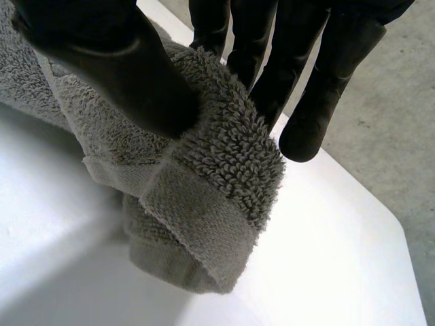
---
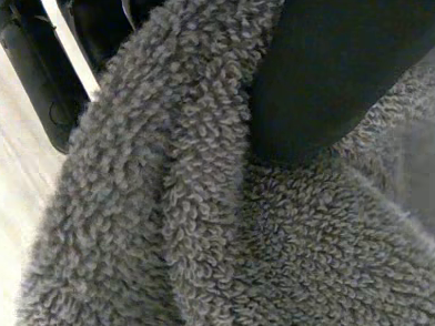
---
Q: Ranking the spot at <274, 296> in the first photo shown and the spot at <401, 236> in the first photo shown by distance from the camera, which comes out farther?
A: The spot at <401, 236> in the first photo shown.
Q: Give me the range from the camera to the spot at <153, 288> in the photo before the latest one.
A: 20.3 centimeters.
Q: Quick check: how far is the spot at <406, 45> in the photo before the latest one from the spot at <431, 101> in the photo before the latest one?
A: 12.7 centimeters.
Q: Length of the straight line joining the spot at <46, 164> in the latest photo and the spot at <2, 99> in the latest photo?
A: 10.8 centimeters.
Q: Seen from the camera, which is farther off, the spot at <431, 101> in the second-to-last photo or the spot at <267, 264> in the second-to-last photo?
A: The spot at <431, 101> in the second-to-last photo.
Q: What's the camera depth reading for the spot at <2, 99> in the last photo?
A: 58.7 centimeters.
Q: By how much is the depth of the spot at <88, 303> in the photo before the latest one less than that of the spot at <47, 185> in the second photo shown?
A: 43.6 centimeters.
